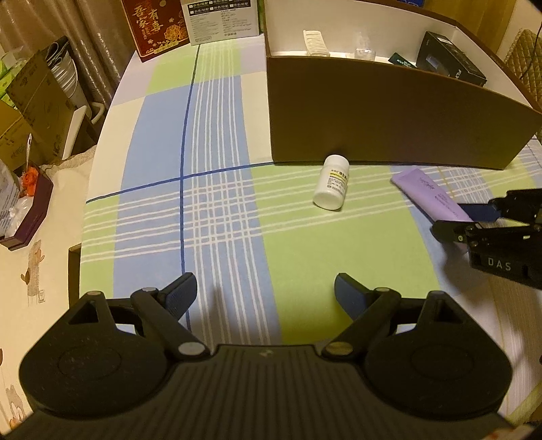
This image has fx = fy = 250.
Operator: Is it the case that the point at (339,45) is closer to the camera than the point at (267,147)? Return a boolean.
Robot: false
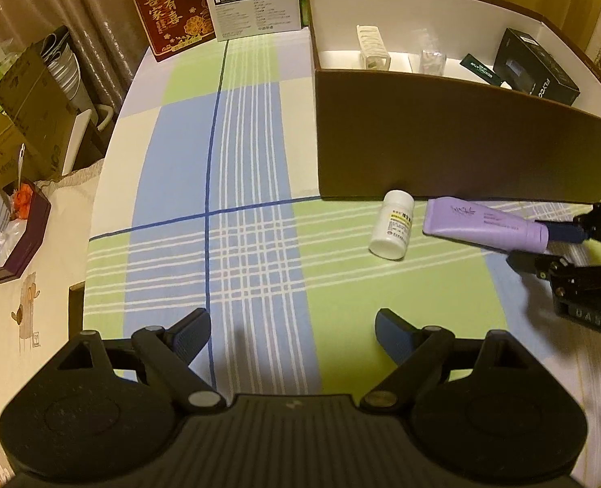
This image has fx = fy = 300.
Operator: Is it the case that the point at (83,86) is closer to the camera than the point at (69,381)? Return a boolean.
Robot: false
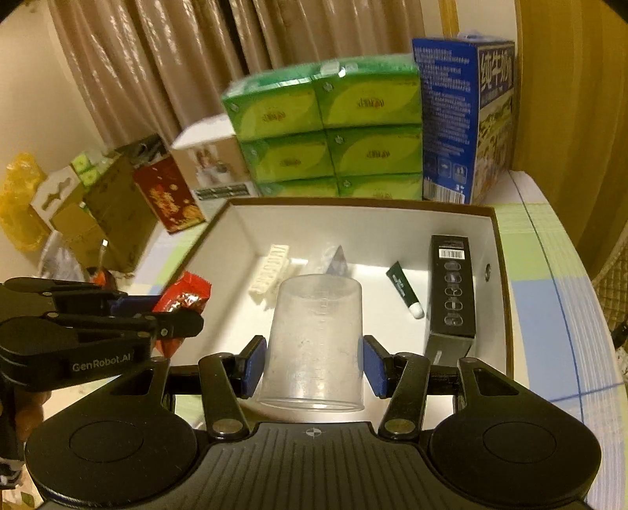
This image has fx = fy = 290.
Operator: Is it the case that the point at (330,294) is closer to the camera than the point at (142,217)? Return a boolean.
Robot: true
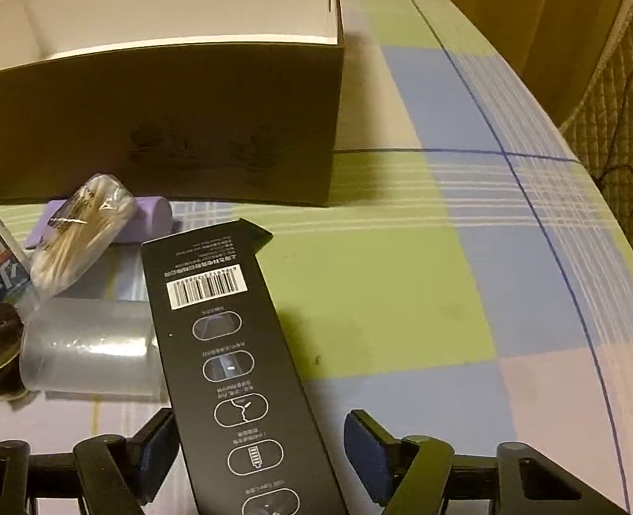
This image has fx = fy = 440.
Operator: Is it the case that the point at (28,10) is closer to the camera than the point at (509,48)? Return a boolean.
Robot: true
